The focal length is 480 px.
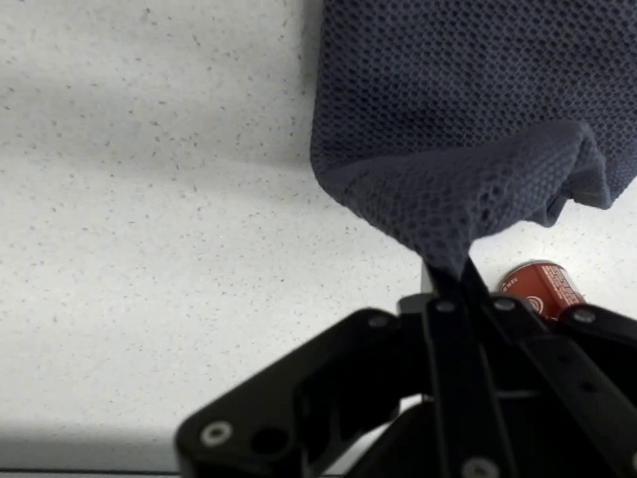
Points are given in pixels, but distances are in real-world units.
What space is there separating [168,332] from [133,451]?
185 mm

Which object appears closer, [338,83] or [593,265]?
[338,83]

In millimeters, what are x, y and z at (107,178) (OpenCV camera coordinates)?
(-124, -36, 298)

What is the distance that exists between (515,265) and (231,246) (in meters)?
0.210

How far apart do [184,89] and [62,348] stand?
0.242 meters

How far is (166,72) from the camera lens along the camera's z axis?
0.848 ft

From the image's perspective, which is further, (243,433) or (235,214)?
(235,214)

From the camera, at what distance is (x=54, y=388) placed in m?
0.425

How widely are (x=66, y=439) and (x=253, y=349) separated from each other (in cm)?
21.5

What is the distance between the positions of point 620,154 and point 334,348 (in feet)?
0.824

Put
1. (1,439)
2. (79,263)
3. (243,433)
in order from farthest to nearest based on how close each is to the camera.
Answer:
(1,439) > (79,263) > (243,433)

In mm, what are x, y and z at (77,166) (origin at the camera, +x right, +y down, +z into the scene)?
(-138, -42, 292)

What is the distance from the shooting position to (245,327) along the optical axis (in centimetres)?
38.8

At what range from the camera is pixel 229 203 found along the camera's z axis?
313 millimetres

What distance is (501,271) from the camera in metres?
0.361

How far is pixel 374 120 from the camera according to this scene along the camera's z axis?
0.255 m

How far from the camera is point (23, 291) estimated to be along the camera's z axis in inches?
13.89

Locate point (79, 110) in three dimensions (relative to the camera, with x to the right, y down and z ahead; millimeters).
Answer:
(-127, -69, 271)

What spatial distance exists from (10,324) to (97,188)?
0.148 meters

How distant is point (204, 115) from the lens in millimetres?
275

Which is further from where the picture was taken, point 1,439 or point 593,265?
point 1,439

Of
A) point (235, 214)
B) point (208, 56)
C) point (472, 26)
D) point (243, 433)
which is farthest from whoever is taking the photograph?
point (235, 214)

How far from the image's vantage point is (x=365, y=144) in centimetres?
26.2
